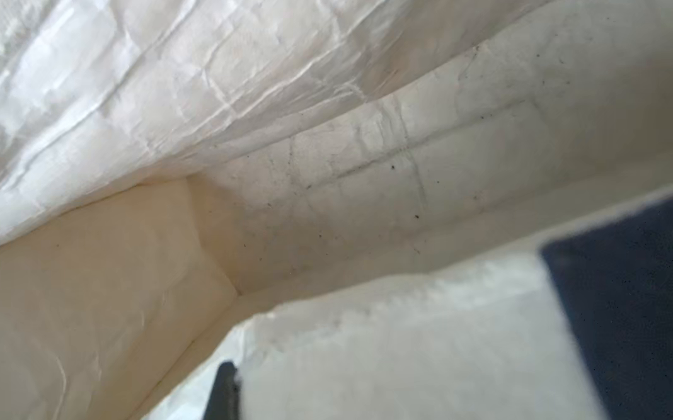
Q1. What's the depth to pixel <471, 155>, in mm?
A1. 285

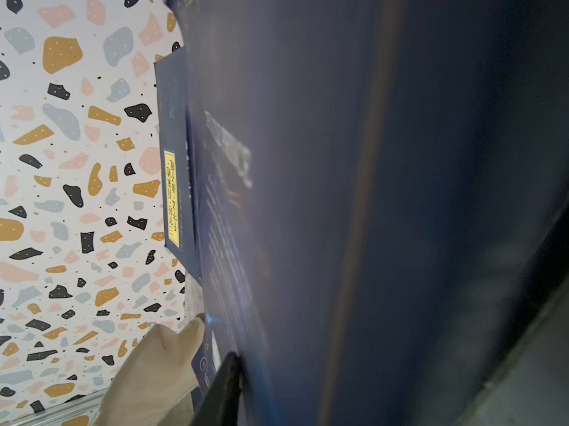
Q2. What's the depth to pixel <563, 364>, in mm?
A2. 79

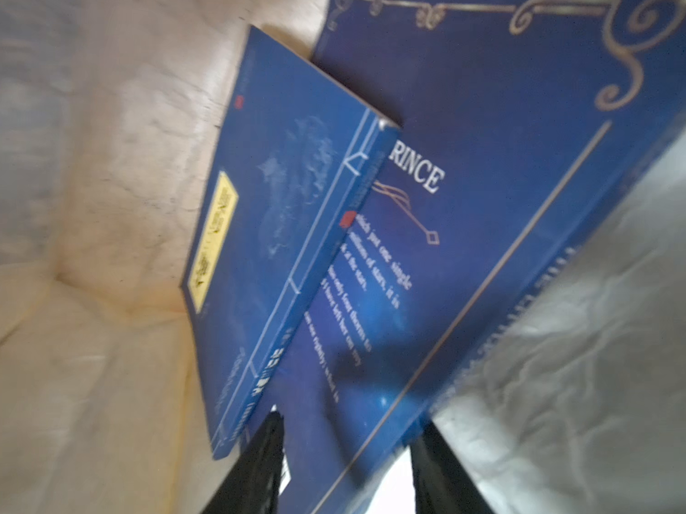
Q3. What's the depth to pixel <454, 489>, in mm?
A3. 64

